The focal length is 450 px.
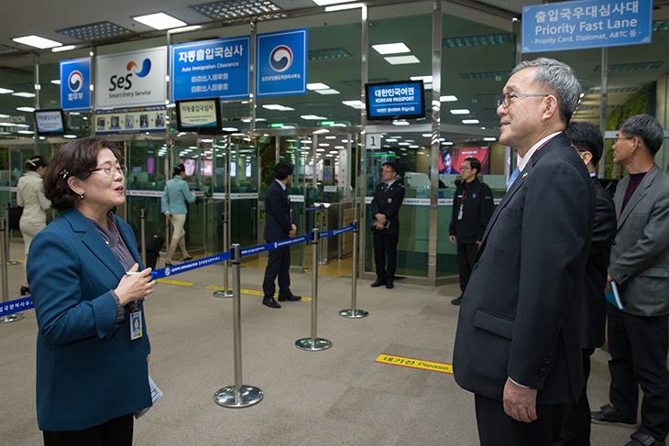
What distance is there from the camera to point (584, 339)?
2180mm

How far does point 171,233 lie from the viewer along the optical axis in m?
8.89

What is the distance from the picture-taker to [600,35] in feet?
16.6

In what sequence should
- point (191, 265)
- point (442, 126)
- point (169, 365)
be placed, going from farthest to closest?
point (442, 126) → point (169, 365) → point (191, 265)

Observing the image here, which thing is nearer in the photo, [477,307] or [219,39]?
[477,307]

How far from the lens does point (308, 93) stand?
773cm

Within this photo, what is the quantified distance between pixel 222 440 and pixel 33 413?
4.44 feet

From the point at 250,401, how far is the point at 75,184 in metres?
2.11

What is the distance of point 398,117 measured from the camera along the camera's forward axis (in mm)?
6887

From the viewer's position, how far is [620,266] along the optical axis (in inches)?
105

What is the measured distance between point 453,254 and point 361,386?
4250 millimetres

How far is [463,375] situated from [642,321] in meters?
1.85

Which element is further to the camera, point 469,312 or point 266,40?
point 266,40

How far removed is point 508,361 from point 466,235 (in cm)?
462

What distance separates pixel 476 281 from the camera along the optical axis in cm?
143

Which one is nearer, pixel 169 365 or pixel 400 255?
pixel 169 365

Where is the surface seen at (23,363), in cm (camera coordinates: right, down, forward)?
(-264, 119, 382)

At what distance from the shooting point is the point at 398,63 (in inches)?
302

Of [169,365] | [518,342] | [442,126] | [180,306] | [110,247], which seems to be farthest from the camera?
[442,126]

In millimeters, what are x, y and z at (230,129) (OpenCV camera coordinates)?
(-1944, -1747, 8398)

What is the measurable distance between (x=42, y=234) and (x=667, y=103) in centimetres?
780

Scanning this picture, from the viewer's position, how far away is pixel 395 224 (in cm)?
677

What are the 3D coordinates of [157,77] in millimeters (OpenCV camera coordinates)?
(-3425, -2814, 8680)
